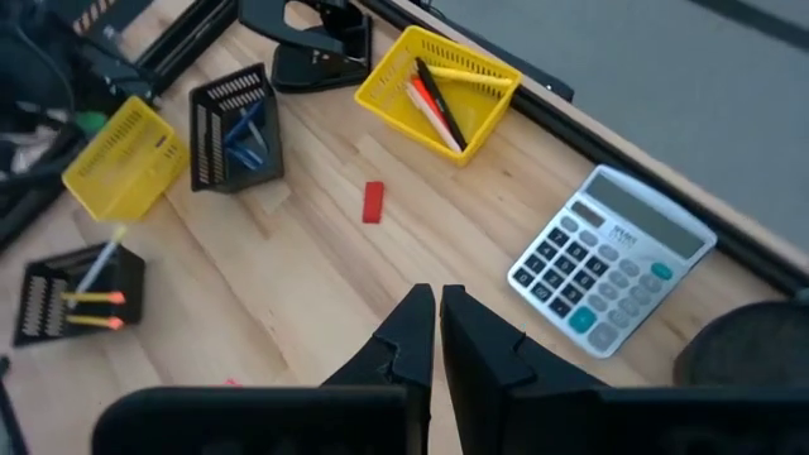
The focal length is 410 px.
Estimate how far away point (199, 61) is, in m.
0.639
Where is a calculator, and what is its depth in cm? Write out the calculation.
Pixel: (622, 242)
Opposite edges: (553, 324), (664, 196)
Span in the image = √((664 − 553)² + (324 − 196)²) = 169 px
Physical span ≈ 15.0 cm
Depth = focal length × physical span ÷ span in the image = 410 × 15.0 ÷ 169 = 36.4 cm
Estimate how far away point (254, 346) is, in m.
0.472
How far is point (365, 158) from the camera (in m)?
0.506
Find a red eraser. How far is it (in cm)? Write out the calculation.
Pixel: (374, 187)
Opposite edges: (371, 223), (375, 182)
Span in the image = √((375 − 371)² + (223 − 182)²) = 41 px
Physical span ≈ 5.0 cm
Depth = focal length × physical span ÷ span in the image = 410 × 5.0 ÷ 41 = 50.0 cm
